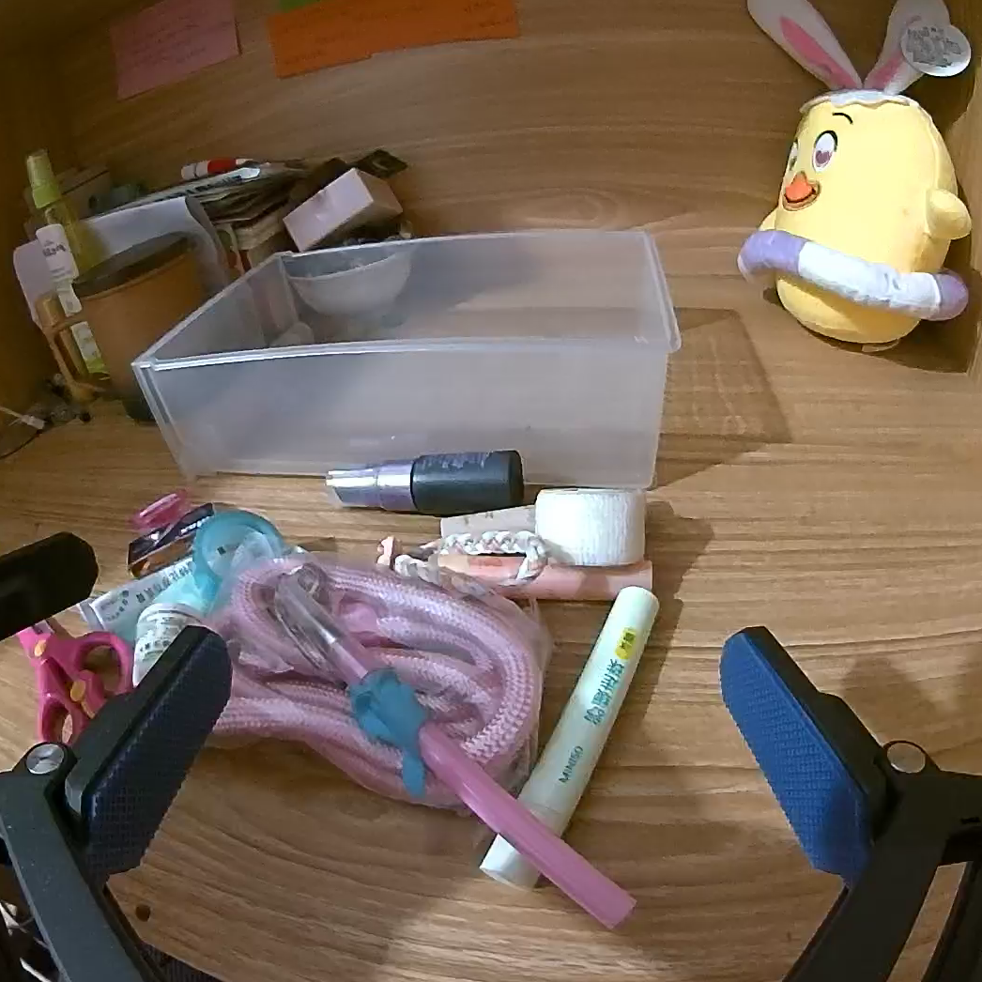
If this photo were rotated 180 degrees, which would then sit nearer the bottom edge, the yellow chick plush or the pale tube?
Answer:
the yellow chick plush
Would 'it's to the right of the purple spray bottle at (430, 483)' be a correct hint for locating the yellow chick plush in this photo?
Answer:
yes
Measuring horizontal pixel position from the image's left edge, is the pale tube nearer to that edge than the yellow chick plush?
Answer:
yes
If the image's left-right axis were kept as is, which side of the bandage roll would the purple spray bottle at (430, 483) be on: left or right?
Answer:
left
Reading the picture as a north-up map, is the yellow chick plush further south than the pale tube?
Answer:
no
